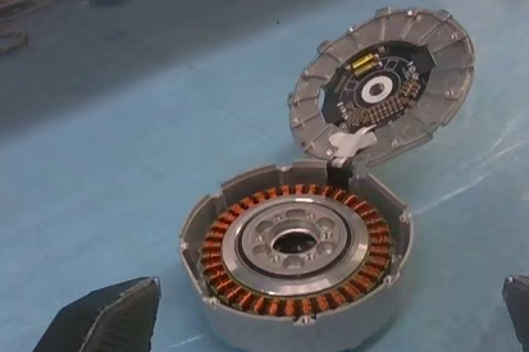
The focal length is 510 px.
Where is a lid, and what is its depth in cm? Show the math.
Pixel: (383, 85)
Edge pixels: (295, 138), (469, 37)
Apparent size = √((469 − 295)² + (138 − 37)²) = 201 px
Physical size ≈ 9.2 cm
Depth = focal length × physical size ÷ apparent size = 510 × 9.2 ÷ 201 = 23.3 cm
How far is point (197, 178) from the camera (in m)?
0.301
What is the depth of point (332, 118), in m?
0.254
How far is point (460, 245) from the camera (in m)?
0.239
